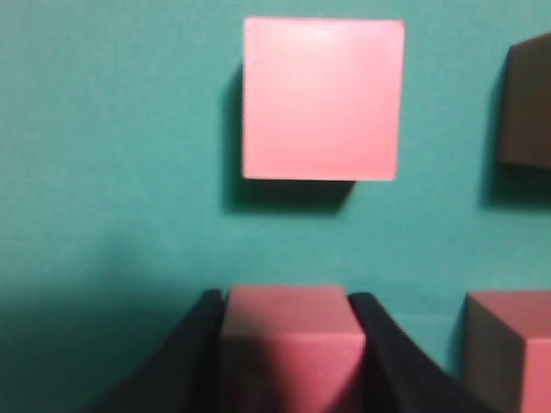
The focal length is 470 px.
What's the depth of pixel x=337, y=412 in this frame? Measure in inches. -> I'd estimate 3.8 in.
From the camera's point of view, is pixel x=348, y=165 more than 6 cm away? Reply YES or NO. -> YES
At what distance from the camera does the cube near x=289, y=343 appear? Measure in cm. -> Somewhere near 9.4 cm.
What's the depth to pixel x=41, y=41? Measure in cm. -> It's 11.9 cm away.
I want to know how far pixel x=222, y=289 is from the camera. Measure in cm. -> Roughly 12.9 cm.
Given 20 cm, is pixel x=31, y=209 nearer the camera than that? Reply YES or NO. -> YES
